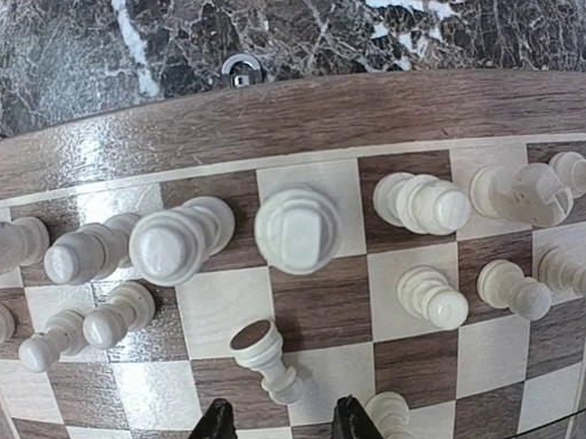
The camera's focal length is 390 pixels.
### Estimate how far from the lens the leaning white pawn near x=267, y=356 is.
About 11.1 centimetres

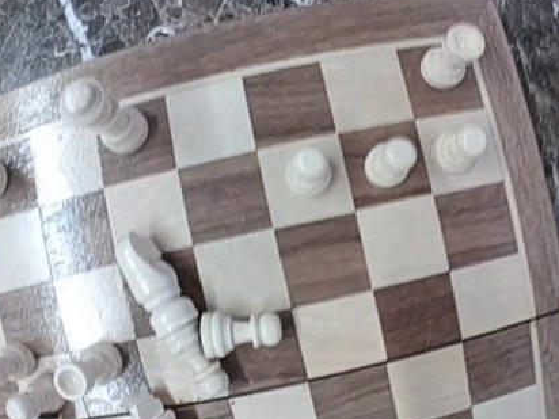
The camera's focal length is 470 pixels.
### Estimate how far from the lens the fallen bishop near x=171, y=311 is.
About 15.4 centimetres

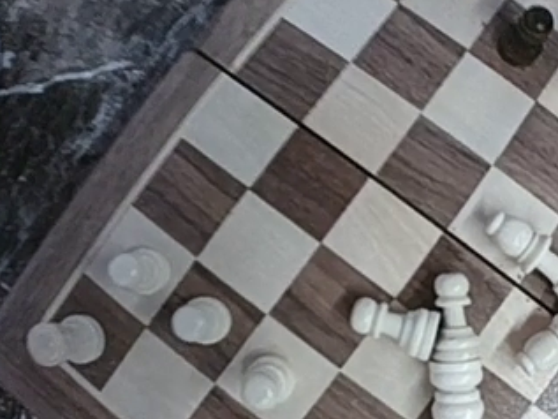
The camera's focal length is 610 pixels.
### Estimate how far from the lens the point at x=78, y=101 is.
About 24.5 centimetres

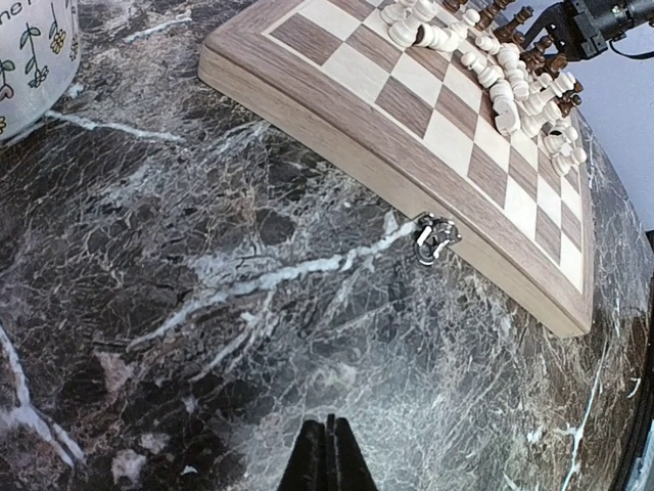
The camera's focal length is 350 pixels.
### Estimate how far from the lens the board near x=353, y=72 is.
About 16.0 centimetres

